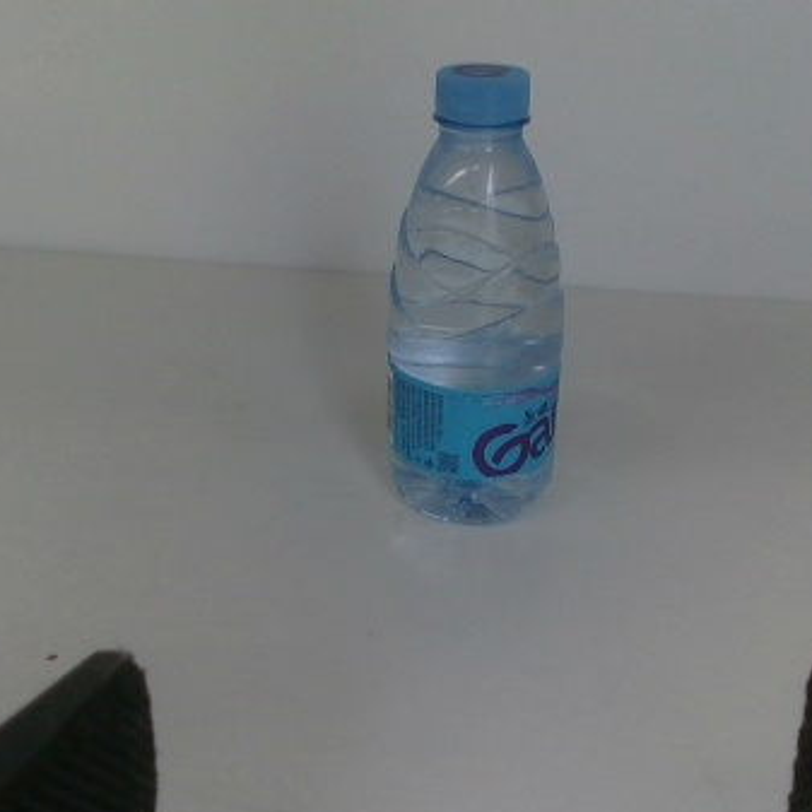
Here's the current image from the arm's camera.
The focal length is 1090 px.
How far ahead of the fingertips, along the gripper's axis, is the bottle at x=475, y=336? (Unit: inches) Reply in plain English. Answer: Projected onto the approach axis, the distance from the fingertips to the bottle at x=475, y=336 comes to 10.6 inches.
